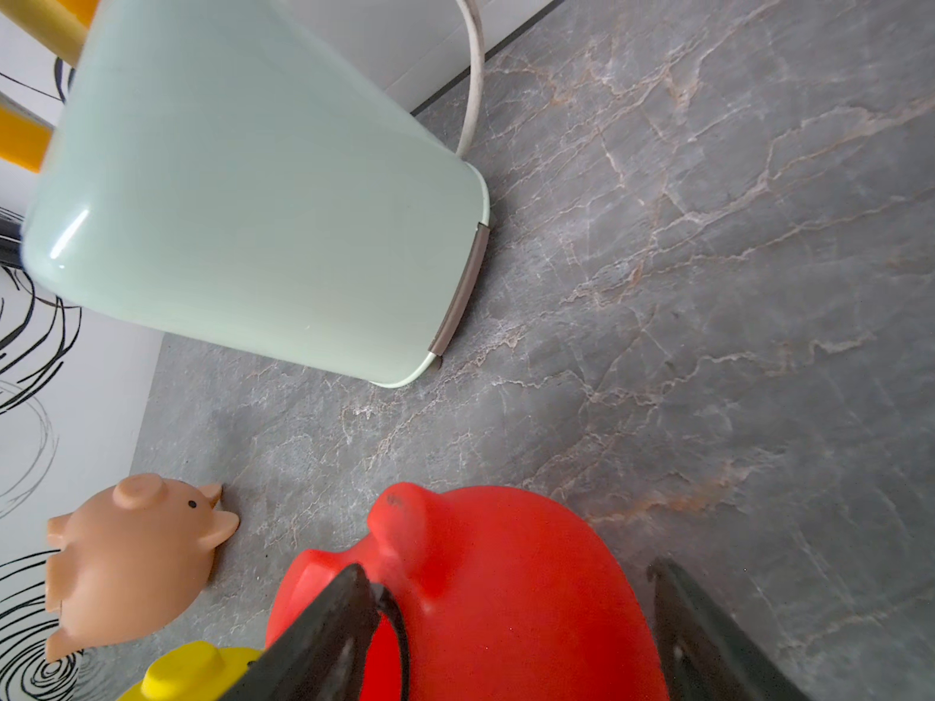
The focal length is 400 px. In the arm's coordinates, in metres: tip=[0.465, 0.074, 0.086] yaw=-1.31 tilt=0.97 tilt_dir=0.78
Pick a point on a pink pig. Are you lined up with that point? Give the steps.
Pink pig: at (127, 573)
Spot straight below the gripper: (511, 580)
Error right in the image ≈ -0.357 m
Error up in the image ≈ -0.033 m
Image right, in the arm's axes = (cos(yaw), sin(yaw)) = (cos(-1.31), sin(-1.31)) = (0.258, -0.966)
Image up, in the arm's axes = (-sin(yaw), cos(yaw)) = (0.966, 0.258)
Move = error right × image right + error up × image up = -0.357 × (0.258, -0.966) + (-0.033) × (0.966, 0.258) = (-0.124, 0.336) m
Target = tip + move = (0.465, 0.074) + (-0.124, 0.336) = (0.341, 0.410) m
Distance to move = √((-0.124)² + 0.336²) = 0.358 m
Lined up (within 0.02 m)? 0.358 ≥ 0.02, so no
